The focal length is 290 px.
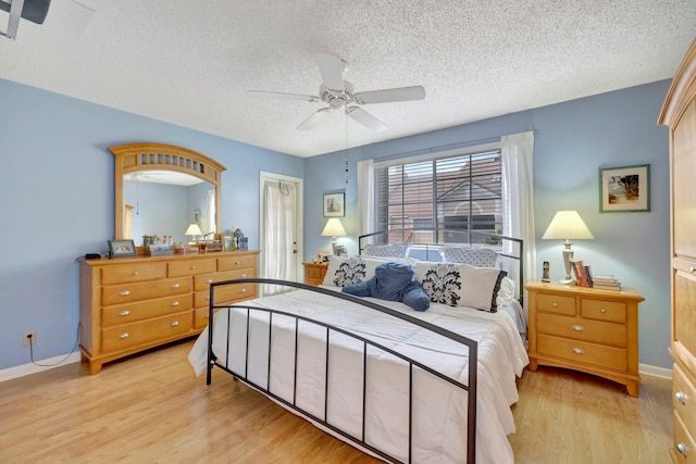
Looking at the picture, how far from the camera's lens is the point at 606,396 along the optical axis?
2176 mm

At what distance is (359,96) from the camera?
2092 millimetres

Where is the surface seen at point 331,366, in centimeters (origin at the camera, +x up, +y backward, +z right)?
(-74, -160, -9)

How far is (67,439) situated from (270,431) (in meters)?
1.20

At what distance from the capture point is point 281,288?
5.02 metres

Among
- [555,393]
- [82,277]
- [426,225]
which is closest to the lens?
[555,393]

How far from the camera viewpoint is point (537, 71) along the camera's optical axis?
2305mm

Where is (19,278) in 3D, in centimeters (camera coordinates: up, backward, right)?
(-41, -253, -286)

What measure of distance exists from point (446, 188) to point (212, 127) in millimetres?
3004

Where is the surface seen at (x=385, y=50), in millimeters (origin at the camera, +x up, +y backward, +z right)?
(1268, -2031, 262)

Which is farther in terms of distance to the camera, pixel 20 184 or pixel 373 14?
pixel 20 184

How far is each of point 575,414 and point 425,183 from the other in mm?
2706

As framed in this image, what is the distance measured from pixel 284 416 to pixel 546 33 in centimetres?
304

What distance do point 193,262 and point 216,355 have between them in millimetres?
1327

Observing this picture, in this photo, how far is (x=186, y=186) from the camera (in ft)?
11.9

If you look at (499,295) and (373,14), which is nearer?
(373,14)

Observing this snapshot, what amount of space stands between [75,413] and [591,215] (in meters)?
4.47

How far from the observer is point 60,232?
2.73 metres

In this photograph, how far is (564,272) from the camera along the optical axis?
288 centimetres

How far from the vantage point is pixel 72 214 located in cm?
279

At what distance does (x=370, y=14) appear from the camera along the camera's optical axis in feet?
5.59

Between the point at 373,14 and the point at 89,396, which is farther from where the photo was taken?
the point at 89,396

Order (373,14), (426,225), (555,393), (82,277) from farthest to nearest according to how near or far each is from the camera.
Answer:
(426,225)
(82,277)
(555,393)
(373,14)
